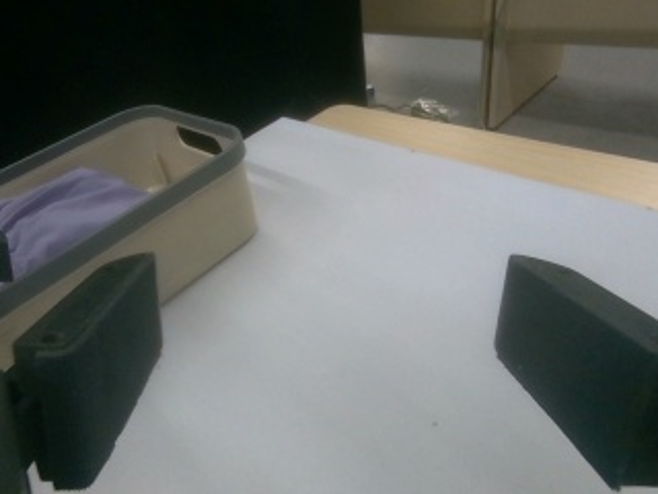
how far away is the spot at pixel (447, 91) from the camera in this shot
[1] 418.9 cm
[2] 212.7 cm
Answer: [2]
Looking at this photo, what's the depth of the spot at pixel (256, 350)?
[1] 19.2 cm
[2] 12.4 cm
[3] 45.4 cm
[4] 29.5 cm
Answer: [4]
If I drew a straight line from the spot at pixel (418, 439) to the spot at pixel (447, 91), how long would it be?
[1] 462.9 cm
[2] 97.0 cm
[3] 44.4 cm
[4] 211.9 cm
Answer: [4]
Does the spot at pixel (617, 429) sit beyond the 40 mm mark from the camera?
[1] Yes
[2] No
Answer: [1]
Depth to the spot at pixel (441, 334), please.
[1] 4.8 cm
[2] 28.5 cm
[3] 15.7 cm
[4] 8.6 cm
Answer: [2]
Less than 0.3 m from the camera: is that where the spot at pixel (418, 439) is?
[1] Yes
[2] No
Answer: [1]
